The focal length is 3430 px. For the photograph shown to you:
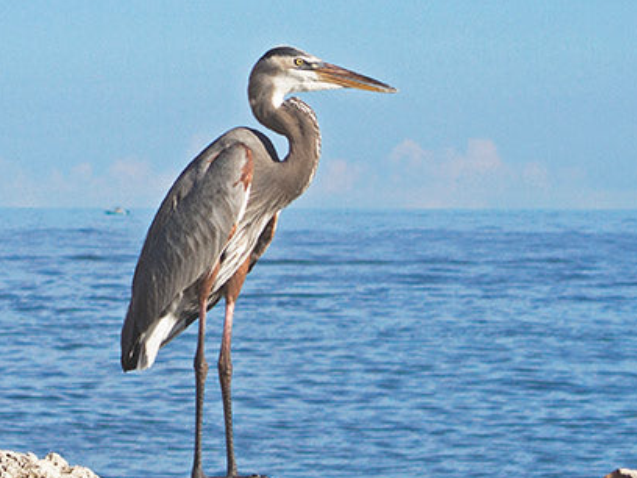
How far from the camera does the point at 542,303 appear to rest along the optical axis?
6456 cm

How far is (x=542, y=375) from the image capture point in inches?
1637

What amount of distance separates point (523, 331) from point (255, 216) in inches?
1626

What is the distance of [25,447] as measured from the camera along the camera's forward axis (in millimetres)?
26242

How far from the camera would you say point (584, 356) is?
1823 inches

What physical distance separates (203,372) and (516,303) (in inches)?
2067

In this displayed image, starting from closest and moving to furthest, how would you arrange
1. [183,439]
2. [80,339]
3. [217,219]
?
[217,219] < [183,439] < [80,339]

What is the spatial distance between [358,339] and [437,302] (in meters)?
15.9

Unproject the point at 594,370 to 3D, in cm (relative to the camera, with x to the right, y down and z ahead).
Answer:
(345, 165, 4333)

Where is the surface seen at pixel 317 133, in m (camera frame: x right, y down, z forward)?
(0.00, -0.36, 11.78)

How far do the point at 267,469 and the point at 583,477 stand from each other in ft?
8.87

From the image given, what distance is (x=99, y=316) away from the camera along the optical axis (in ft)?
167

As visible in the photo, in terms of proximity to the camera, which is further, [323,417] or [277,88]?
[323,417]

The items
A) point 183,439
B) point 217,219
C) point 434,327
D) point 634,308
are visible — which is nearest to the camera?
point 217,219

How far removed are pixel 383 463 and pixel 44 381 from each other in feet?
29.7

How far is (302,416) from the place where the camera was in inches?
1265

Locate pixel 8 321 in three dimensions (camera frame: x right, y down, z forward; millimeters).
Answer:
(-4576, 1214, 50630)

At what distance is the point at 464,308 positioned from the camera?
62.1 metres

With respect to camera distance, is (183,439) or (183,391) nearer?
(183,439)

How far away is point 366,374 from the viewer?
1581 inches

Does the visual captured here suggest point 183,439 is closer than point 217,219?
No

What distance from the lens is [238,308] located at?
55.3 metres

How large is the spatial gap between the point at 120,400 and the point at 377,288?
134 ft
